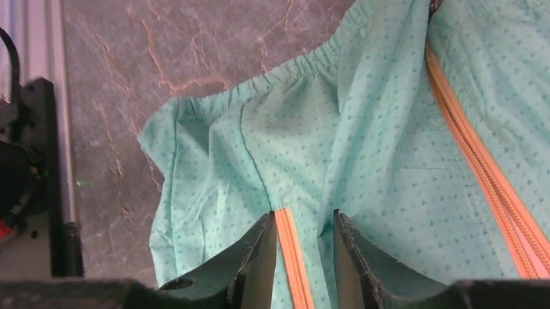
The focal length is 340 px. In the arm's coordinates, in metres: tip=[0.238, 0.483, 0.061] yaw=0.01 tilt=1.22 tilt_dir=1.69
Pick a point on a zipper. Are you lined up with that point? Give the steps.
Zipper: pixel (537, 262)
Where the gripper would land if lowered vertically: (313, 226)
Gap right in the picture ≈ 0.098 m
Gap up in the picture ≈ -0.018 m
Picture right, in the arm's axes = (cos(yaw), sin(yaw)) = (cos(0.01), sin(0.01)) = (1.000, 0.010)
Picture up, in the arm's axes = (-sin(yaw), cos(yaw)) = (-0.010, 1.000)
Move = gap right × picture right + gap up × picture up = 0.098 × (1.000, 0.010) + (-0.018) × (-0.010, 1.000) = (0.098, -0.017) m
Target = tip + move = (0.238, 0.483) + (0.098, -0.017) = (0.336, 0.466) m
Length of the move = √(0.098² + (-0.017)²) = 0.099 m
Lined up (within 0.02 m)? 0.099 ≥ 0.02, so no
